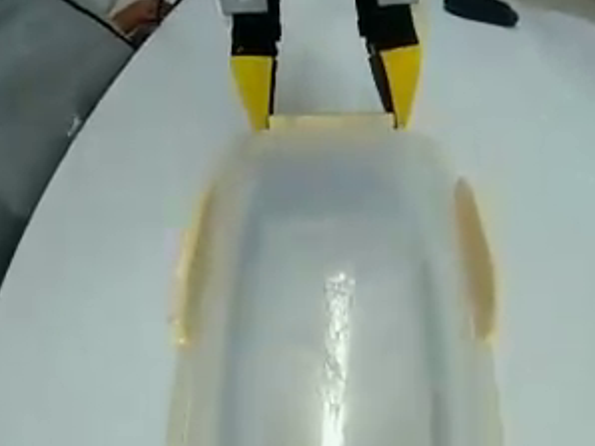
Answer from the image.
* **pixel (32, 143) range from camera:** 36 cm
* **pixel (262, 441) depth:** 17 cm
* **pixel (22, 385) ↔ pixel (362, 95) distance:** 34 cm
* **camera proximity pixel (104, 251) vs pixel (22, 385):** Pixel (22, 385)
